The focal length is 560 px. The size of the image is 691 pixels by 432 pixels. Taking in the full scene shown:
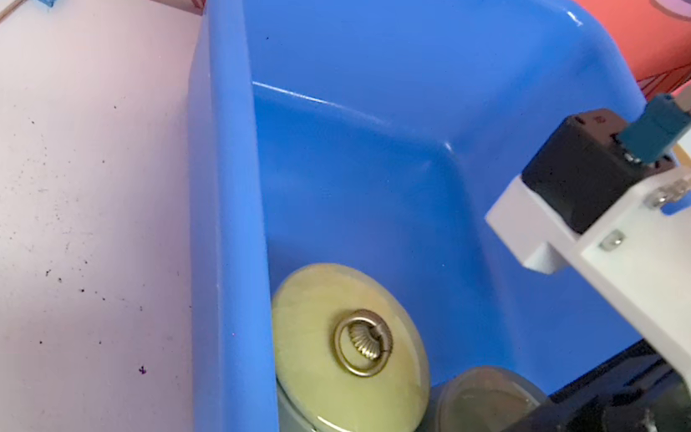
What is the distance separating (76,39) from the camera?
377 millimetres

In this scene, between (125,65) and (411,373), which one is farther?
(125,65)

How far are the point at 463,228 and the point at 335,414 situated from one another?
285 mm

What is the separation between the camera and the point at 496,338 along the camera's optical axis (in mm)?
428

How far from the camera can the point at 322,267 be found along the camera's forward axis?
0.255 meters

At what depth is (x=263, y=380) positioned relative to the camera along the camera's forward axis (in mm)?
168

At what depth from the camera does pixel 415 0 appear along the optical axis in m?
0.430

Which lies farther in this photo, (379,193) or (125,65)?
(379,193)

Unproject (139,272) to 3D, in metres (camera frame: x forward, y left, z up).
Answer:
(0.303, 0.117, -0.029)

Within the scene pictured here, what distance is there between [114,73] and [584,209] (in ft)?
0.980

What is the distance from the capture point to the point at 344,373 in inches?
8.78

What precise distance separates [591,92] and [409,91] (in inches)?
4.72

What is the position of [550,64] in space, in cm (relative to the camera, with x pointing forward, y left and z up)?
(48.2, -14.1, 9.8)

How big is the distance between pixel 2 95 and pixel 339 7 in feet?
0.756

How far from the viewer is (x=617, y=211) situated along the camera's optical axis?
218 mm

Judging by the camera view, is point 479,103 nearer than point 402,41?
No

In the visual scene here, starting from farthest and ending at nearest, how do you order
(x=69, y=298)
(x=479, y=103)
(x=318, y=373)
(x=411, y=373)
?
(x=479, y=103)
(x=69, y=298)
(x=411, y=373)
(x=318, y=373)

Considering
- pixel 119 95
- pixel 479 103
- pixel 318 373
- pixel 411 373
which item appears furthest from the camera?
pixel 479 103

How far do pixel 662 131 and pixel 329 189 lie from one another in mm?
230

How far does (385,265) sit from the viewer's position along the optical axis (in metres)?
0.411

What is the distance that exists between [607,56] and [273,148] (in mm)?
234

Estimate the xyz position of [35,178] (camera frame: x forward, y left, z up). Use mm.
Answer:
(299, 178, 22)

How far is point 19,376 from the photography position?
0.769ft
